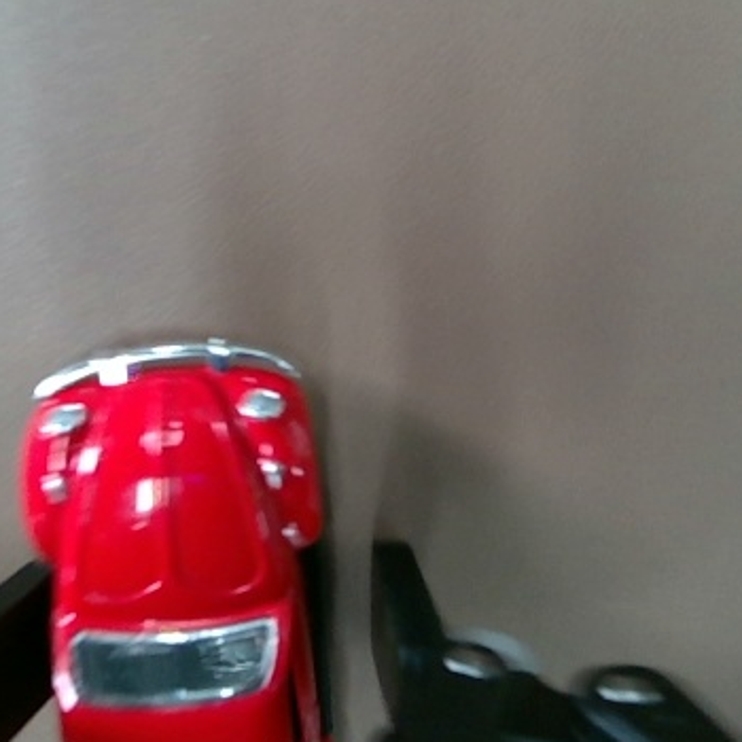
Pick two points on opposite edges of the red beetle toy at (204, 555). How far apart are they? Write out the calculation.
Real span ≈ 4.0 cm
Endpoints: (50, 562), (298, 552)
Span in pixels = √((298 - 50)² + (562 - 552)²) = 248 px
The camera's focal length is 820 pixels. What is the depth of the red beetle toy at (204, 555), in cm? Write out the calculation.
Distance = focal length × real span / span in pixels = 820 × 4.0 / 248 = 13.2 cm
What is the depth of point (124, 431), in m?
0.131
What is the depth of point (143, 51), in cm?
14.1
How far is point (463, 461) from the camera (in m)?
0.153
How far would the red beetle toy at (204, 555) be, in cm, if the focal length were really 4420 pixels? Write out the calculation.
Distance = focal length × real span / span in pixels = 4420 × 4.0 / 248 = 71.3 cm
